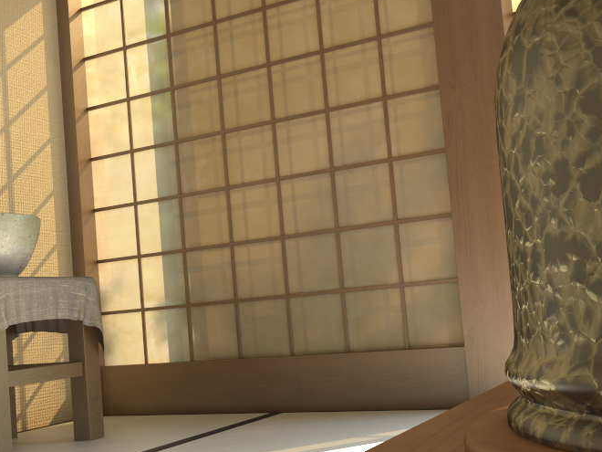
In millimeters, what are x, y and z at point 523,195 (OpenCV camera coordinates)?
(58, -8, 211)

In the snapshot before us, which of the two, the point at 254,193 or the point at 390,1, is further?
the point at 254,193

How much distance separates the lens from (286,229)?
11.3ft

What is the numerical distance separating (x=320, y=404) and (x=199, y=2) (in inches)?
73.6

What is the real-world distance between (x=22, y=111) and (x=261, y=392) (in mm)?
1666

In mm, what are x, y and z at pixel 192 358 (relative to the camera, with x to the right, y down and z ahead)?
(-485, 594, 3605)

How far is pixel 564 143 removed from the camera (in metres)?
0.19

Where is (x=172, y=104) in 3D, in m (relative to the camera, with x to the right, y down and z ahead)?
(-0.59, -0.56, 3.73)

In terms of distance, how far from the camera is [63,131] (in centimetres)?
390

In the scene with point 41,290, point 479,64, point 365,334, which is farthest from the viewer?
point 365,334

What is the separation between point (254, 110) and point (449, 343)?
4.28 ft

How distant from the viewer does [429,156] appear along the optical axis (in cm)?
317

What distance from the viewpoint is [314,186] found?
11.1 feet

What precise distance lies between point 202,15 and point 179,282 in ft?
3.97

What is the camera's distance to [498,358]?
2.91 meters

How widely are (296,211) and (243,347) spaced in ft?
2.09

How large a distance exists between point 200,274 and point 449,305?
3.77ft

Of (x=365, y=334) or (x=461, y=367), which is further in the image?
(x=365, y=334)

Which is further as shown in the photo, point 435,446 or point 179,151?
point 179,151

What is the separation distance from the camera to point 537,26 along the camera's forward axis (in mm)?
202

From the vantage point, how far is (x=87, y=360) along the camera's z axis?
2908 millimetres

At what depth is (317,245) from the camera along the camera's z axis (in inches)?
132

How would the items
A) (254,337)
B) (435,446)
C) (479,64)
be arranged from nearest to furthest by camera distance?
(435,446), (479,64), (254,337)
